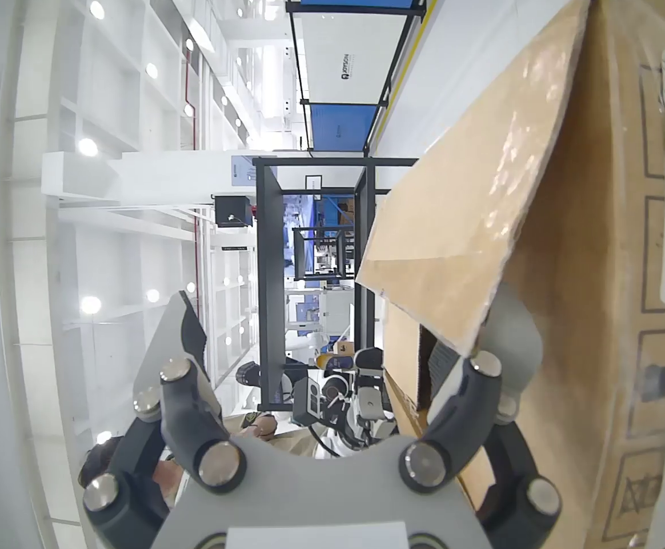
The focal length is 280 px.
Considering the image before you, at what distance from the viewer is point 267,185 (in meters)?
0.857

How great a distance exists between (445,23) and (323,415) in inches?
100.40

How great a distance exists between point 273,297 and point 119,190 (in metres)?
4.819

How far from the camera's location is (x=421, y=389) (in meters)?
0.272

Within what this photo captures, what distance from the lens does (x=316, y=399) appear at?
0.447m

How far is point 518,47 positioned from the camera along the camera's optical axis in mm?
1145

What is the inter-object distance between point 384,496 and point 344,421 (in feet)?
1.524

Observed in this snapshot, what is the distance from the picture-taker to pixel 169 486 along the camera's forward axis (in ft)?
2.883

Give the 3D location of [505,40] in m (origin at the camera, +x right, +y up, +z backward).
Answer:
(0.853, 1.143, -1.223)

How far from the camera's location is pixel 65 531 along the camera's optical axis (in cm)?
299.3

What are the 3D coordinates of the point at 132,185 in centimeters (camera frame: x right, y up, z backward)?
(-314.8, 135.5, -423.6)

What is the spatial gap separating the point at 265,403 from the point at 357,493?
2.901 ft

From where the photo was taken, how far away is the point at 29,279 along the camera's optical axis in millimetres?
3639

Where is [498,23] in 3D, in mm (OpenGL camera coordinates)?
(844, 1274, -1253)

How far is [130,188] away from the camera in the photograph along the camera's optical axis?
425.0 cm

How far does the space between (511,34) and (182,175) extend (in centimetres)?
435.9

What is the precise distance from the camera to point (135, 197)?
14.075 feet

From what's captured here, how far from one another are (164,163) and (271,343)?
14.574ft
